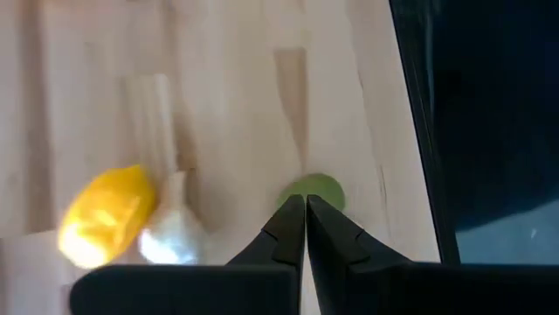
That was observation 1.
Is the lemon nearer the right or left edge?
left
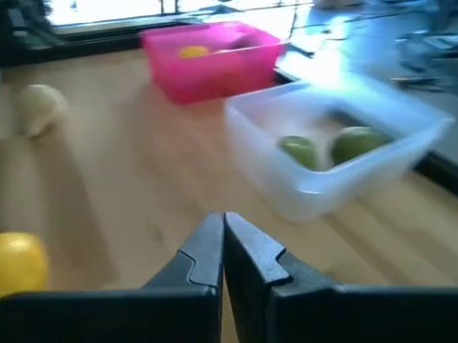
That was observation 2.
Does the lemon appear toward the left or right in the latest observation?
left
